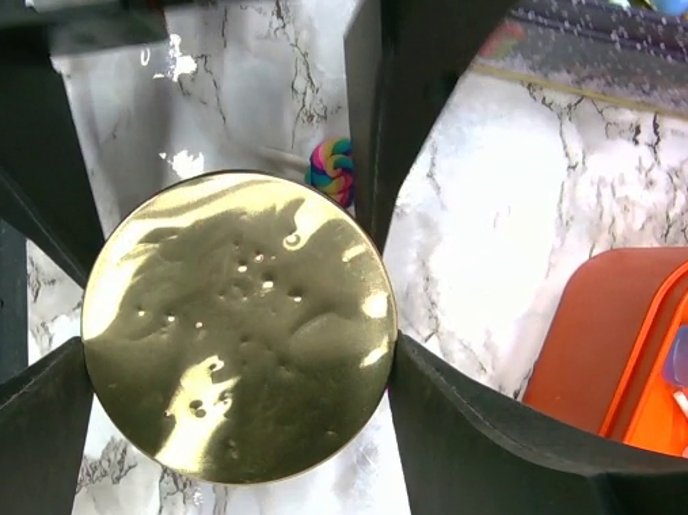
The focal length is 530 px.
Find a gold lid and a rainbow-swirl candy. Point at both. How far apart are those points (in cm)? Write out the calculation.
Gold lid: pixel (239, 317), depth ~ 13.2 cm
Rainbow-swirl candy: pixel (330, 175), depth ~ 19.3 cm
Offset in the image plane ~ 5.6 cm
Depth offset = 19.3 - 13.2 = 6.1 cm
Straight-line distance = sqrt(offset in the image plane**2 + depth offset**2) = sqrt(5.6**2 + 6.1**2) = 8.3 cm
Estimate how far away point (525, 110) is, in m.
0.190
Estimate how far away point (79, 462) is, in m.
0.114
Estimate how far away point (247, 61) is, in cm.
19.9
